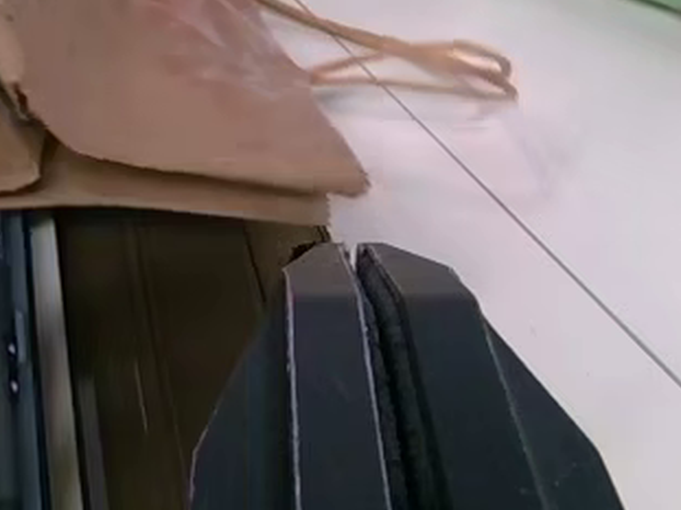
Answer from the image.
Which is the far one, point (209, 38) or point (651, 1)?
A: point (209, 38)
B: point (651, 1)
B
Point (576, 329): how much farther than point (382, 438)?
A: 25.0 cm
B: 52.4 cm
C: 5.7 cm
D: 12.0 cm
A
Measure how much further back point (638, 314) is relative to point (309, 333).
A: 26.0 cm
B: 13.1 cm
A
What is the depth value of point (612, 340)?
A: 45.6 cm
B: 31.8 cm
B
Point (612, 340) to point (309, 333), how far?
A: 7.3 cm
B: 26.5 cm
C: 3.9 cm
D: 14.0 cm
B
I'd like to know the distance between point (651, 1) and point (638, 314).
A: 33.8 cm
B: 17.1 cm
C: 24.1 cm
C
